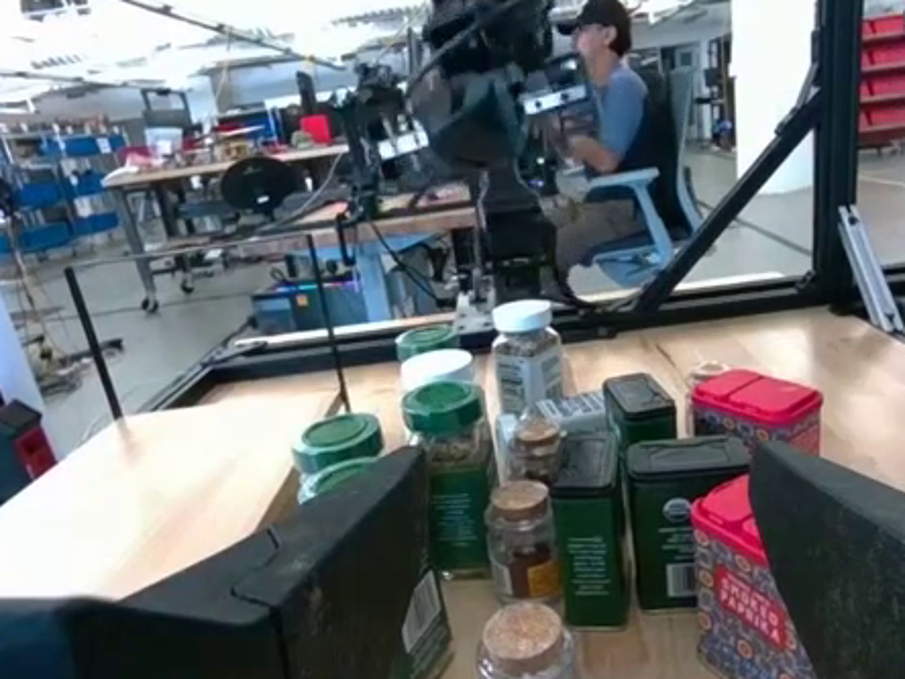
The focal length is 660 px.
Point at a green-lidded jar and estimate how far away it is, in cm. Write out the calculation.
Pixel: (443, 404)
Edge pixels: (439, 381), (475, 575)
Size in the image = √((475 − 439)² + (575 − 381)²) = 197 px
Physical size ≈ 11.2 cm
Depth = focal length × physical size / size in the image = 660 × 11.2 / 197 = 37.5 cm
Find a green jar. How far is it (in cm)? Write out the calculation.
Pixel: (583, 492)
Edge pixels: (579, 434), (601, 627)
Size in the image = √((601 − 579)² + (627 − 434)²) = 194 px
Physical size ≈ 9.6 cm
Depth = focal length × physical size / size in the image = 660 × 9.6 / 194 = 32.7 cm
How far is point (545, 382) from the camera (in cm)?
51.2
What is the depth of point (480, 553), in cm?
37.2
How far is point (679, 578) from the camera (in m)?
0.326
